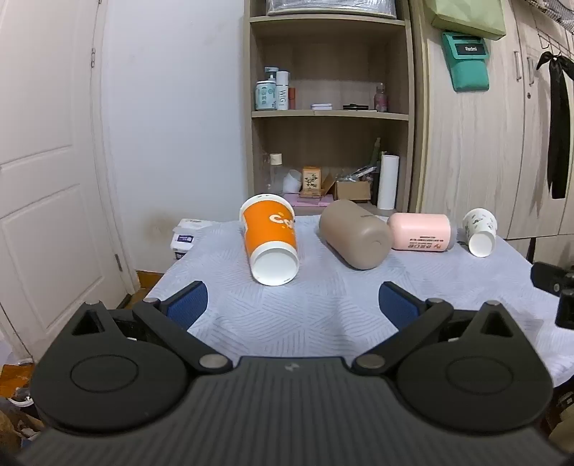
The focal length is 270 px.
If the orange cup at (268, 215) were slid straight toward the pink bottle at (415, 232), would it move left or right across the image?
right
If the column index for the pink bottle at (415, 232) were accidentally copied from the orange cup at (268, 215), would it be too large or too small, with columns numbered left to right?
too small
